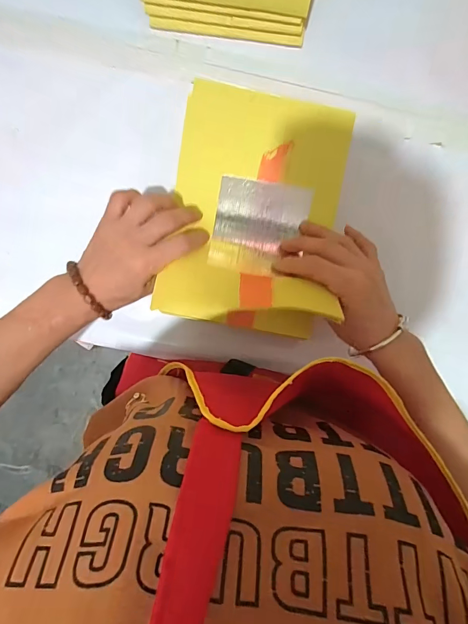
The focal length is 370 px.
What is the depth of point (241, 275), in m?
0.290
